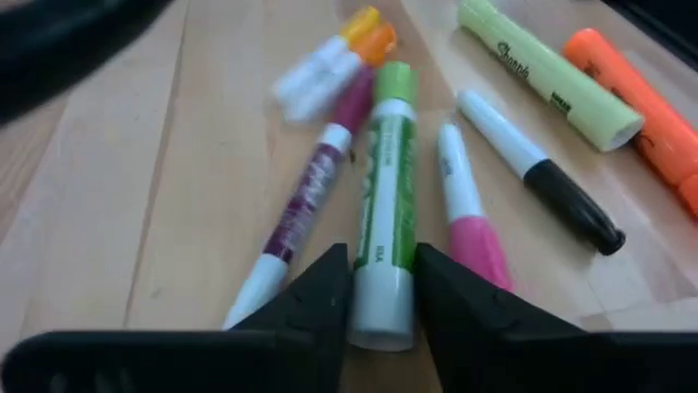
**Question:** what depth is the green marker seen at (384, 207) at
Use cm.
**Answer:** 10.5 cm

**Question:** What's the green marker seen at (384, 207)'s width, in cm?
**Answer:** 1.7 cm

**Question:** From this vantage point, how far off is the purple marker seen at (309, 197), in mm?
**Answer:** 122 mm

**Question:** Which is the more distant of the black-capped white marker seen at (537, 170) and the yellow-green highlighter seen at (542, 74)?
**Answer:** the yellow-green highlighter

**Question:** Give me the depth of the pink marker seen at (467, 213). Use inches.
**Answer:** 4.5 in

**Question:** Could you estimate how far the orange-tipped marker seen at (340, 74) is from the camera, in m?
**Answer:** 0.162 m

